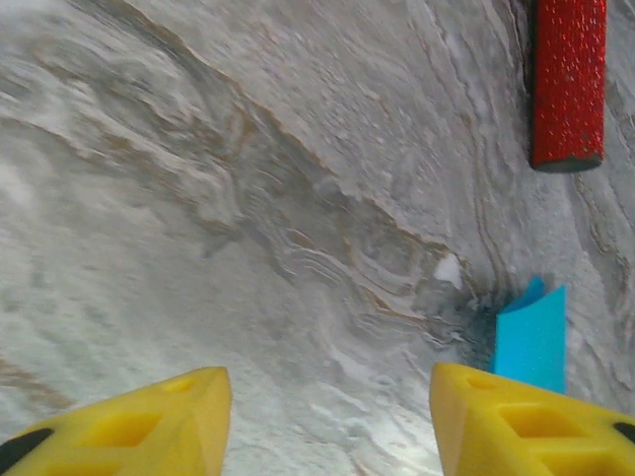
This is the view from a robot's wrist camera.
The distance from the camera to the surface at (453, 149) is 9.0 inches.
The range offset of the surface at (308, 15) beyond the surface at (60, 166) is 2.0 inches.
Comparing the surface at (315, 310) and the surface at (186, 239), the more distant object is the surface at (315, 310).
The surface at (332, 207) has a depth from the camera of 7.4 inches.
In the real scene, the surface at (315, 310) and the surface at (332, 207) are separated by 1.9 inches, point to point.
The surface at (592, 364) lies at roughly 11.4 inches from the camera.
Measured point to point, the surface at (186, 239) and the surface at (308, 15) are 4.7 inches apart.
